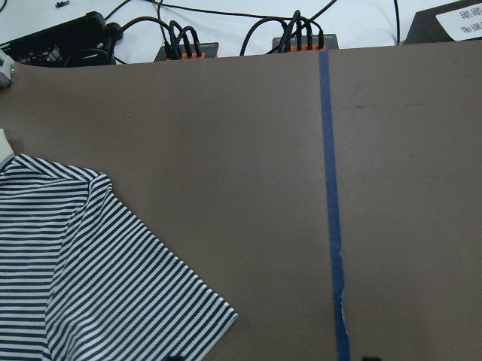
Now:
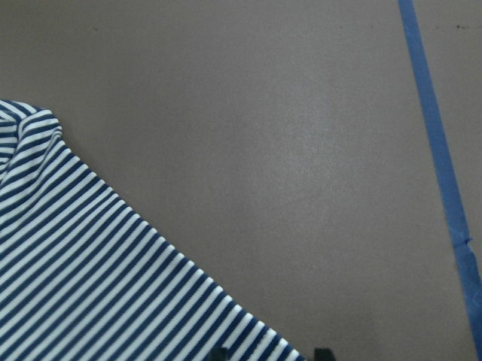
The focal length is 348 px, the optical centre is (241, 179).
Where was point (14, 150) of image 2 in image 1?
[87, 198]
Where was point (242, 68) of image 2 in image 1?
[217, 142]
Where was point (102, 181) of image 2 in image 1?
[134, 216]
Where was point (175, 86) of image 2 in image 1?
[176, 155]
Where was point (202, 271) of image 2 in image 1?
[187, 266]
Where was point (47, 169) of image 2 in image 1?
[105, 209]
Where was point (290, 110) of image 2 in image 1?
[243, 169]
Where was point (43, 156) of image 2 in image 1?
[102, 202]
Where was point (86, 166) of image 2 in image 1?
[126, 207]
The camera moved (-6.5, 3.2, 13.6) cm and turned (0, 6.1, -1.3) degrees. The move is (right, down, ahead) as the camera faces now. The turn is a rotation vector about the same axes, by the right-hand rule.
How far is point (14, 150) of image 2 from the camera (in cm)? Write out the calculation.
In image 1: (87, 198)
Lens distortion: small
Without the rotation = (87, 198) rotated by (0, -6.1, 1.3) degrees = (40, 195)
Shift in y = 195 - 150 = 45 px
Pixels from centre = 195 - 179 = 16 px
Depth = (focal length * move down - pixels from centre * move ahead) / shift = (348 * 3.2 - 16 * 13.6) / 45 = (1113.6 - 217.6) / 45 = 896 / 45 = 19.9 cm
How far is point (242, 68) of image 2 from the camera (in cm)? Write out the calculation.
In image 1: (217, 142)
Lens distortion: small
Without the rotation = (217, 142) rotated by (0, -6.1, 1.3) degrees = (180, 141)
Shift in y = 141 - 68 = 73 px
Pixels from centre = 141 - 179 = -38 px
Depth = (focal length * move down - pixels from centre * move ahead) / shift = (348 * 3.2 - (-38) * 13.6) / 73 = (1113.6 - (-516.8)) / 73 = 1630.4 / 73 = 22.3 cm
